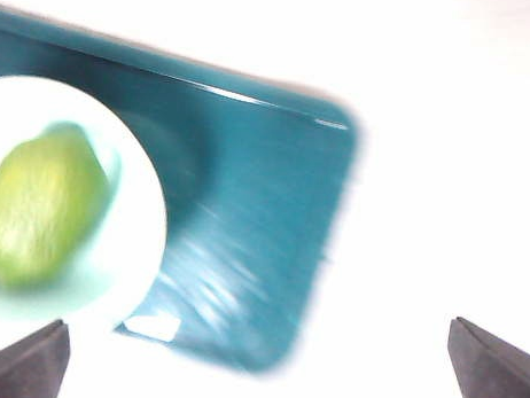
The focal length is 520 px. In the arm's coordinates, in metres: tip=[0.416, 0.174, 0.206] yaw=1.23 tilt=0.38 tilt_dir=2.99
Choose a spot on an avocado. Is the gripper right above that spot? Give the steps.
Avocado: at (38, 210)
Where the gripper would land: (280, 265)
Gap right in the picture ≈ -0.107 m
Gap up in the picture ≈ 0.028 m
Picture right, in the arm's axes = (cos(yaw), sin(yaw)) = (cos(1.23), sin(1.23)) = (0.334, 0.942)
Picture up, in the arm's axes = (-sin(yaw), cos(yaw)) = (-0.942, 0.334)
Move = gap right · picture right + gap up · picture up = -0.107 · (0.334, 0.942) + 0.028 · (-0.942, 0.334) = (-0.062, -0.091) m
Target = tip + move = (0.416, 0.174) + (-0.062, -0.091) = (0.354, 0.083) m
Length of the move = √((-0.062)² + (-0.091)²) = 0.110 m
Lined up (within 0.02 m)? 0.110 ≥ 0.02, so no
